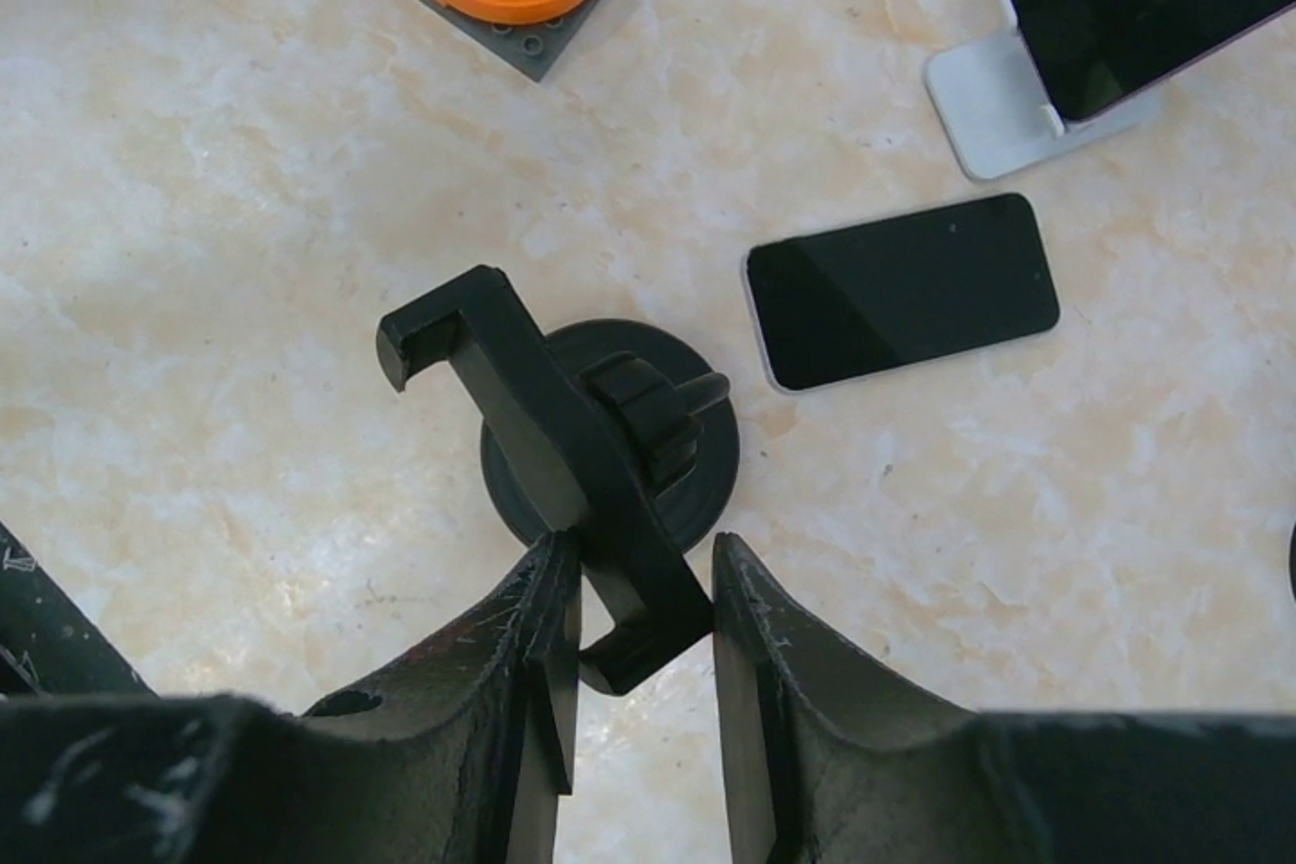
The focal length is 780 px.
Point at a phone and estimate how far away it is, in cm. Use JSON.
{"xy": [886, 296], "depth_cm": 36.3}
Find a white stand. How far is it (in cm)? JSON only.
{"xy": [1007, 130], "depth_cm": 37.7}
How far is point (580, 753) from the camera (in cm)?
34.0
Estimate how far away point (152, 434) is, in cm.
32.5
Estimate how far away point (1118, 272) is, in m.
0.389
